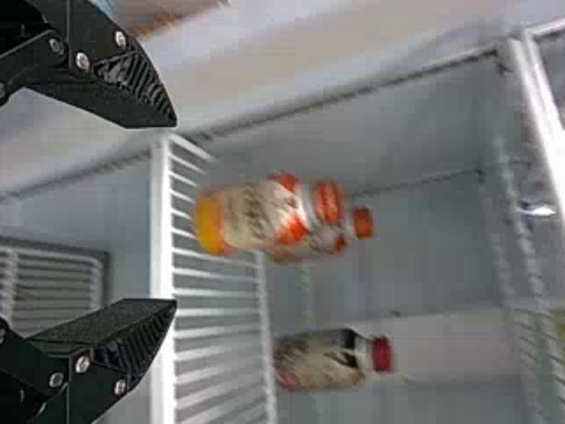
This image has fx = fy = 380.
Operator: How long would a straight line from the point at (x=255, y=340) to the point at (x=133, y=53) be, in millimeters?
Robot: 353 millimetres
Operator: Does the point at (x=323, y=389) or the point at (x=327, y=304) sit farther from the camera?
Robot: the point at (x=327, y=304)
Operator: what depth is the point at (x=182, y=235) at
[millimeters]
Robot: 353 millimetres
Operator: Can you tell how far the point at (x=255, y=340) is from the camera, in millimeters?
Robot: 437 millimetres
